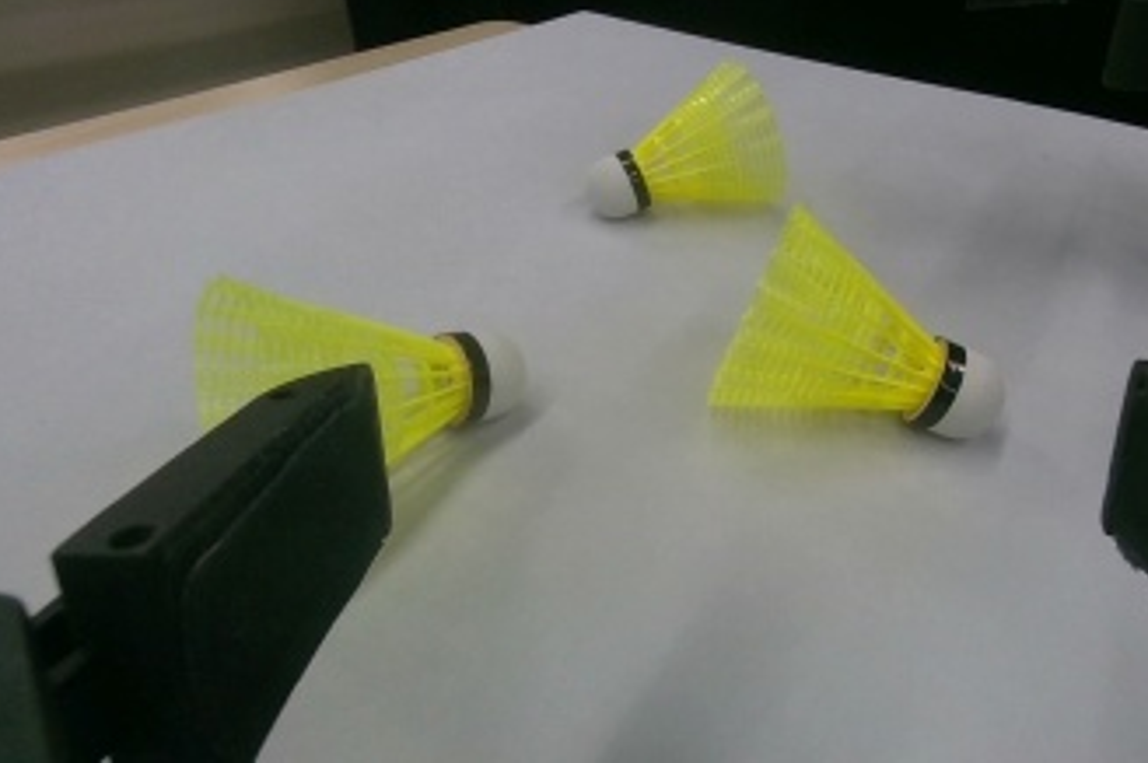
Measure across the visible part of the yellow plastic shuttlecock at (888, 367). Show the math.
True span ≈ 7.7 cm
Edge pixels: (753, 304), (997, 418)
Span in pixels = √((997 − 753)² + (418 − 304)²) = 269 px
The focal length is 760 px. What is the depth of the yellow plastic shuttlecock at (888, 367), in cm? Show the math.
Distance from the camera = focal length × true span ÷ span in pixels = 760 × 7.7 ÷ 269 = 21.8 cm
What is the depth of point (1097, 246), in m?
0.331
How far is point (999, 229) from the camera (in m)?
0.341
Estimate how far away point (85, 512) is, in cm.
19.3
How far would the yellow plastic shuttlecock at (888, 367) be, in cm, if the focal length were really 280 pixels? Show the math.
Distance from the camera = focal length × true span ÷ span in pixels = 280 × 7.7 ÷ 269 = 8.0 cm
